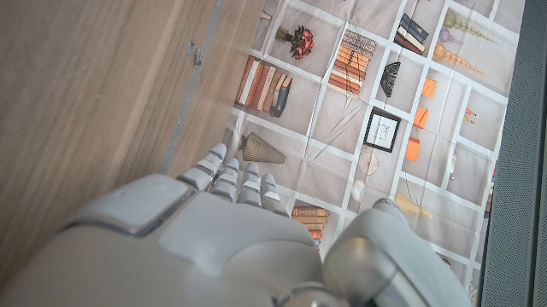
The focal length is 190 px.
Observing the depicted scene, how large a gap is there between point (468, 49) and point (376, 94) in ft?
1.177

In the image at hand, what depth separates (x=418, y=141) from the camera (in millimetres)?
586

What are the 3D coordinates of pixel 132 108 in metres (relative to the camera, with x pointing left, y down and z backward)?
(0.119, -0.040, -0.157)

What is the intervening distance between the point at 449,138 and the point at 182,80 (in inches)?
29.81

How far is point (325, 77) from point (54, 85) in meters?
0.567

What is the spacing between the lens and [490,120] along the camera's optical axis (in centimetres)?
61.6

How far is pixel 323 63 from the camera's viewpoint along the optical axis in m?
0.565

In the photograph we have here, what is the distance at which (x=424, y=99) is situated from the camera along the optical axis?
596 millimetres

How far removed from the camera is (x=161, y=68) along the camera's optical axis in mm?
178

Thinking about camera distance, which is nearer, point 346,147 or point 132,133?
point 132,133

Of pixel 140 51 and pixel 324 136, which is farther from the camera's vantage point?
pixel 324 136

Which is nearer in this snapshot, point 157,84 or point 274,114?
point 157,84

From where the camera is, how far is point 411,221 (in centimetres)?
57.1

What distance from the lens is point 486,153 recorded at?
610 millimetres

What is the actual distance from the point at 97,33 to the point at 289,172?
45.9 centimetres

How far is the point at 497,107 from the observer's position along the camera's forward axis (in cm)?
62.2

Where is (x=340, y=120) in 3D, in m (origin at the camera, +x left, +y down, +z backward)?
(-0.189, -0.109, -0.562)

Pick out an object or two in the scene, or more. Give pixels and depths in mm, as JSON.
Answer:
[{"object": "bookshelf-printed curtain", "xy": [385, 101], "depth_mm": 581}]
